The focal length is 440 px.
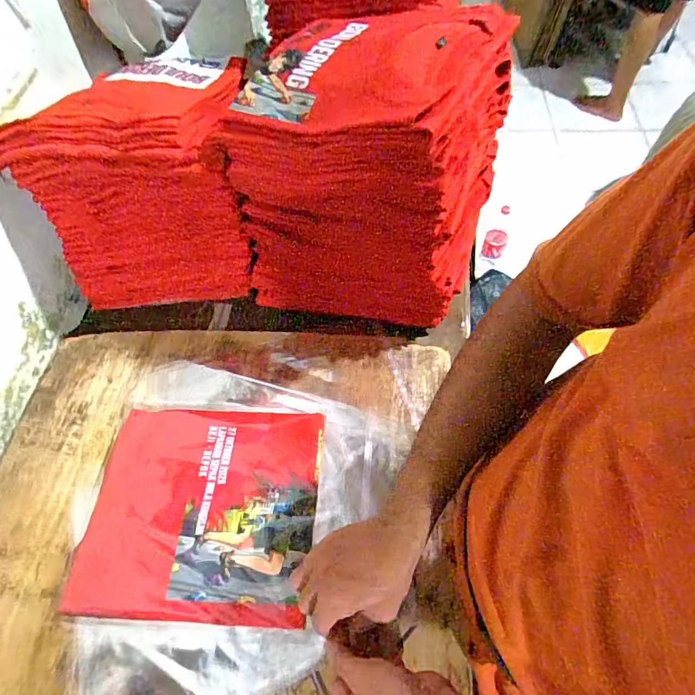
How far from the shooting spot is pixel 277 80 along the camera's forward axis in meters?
0.539

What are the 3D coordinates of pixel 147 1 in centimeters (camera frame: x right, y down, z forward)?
(-30.7, -53.1, 70.8)

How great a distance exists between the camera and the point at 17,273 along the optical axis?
632mm

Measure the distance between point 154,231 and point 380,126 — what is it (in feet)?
1.219

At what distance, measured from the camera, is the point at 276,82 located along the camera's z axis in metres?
0.539

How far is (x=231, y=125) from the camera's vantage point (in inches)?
20.95

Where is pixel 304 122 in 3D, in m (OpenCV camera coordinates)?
(-0.047, -0.248, 0.502)

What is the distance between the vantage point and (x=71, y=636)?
1.522ft

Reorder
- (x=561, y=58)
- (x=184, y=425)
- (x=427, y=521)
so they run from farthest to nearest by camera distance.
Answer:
(x=561, y=58), (x=184, y=425), (x=427, y=521)

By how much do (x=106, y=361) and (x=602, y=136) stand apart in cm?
261.4

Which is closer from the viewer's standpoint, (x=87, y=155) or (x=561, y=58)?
(x=87, y=155)

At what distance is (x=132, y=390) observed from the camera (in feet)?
2.094

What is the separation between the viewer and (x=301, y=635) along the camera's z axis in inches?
17.55

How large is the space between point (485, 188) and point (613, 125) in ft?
7.414

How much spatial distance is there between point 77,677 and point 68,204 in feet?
1.814

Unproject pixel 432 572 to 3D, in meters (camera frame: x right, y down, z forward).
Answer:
(0.092, 0.246, 0.474)

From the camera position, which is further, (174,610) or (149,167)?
(149,167)

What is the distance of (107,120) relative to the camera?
53.7 centimetres

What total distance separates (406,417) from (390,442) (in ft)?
0.132

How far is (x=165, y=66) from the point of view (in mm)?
690

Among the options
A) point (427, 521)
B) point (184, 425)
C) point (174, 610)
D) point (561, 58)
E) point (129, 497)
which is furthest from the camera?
point (561, 58)

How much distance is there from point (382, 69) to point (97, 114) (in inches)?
13.32

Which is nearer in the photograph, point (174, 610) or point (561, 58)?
point (174, 610)
